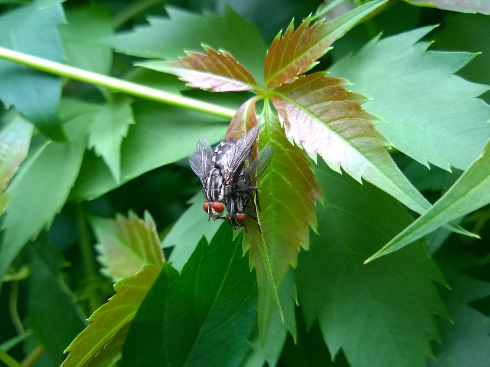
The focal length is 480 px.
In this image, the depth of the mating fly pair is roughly 0.080 meters.
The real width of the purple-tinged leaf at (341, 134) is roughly 0.011 meters.
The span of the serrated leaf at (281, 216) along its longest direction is 0.034 meters.
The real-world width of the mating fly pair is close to 0.011 meters.
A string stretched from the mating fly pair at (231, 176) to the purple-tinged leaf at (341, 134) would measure 0.022 meters.
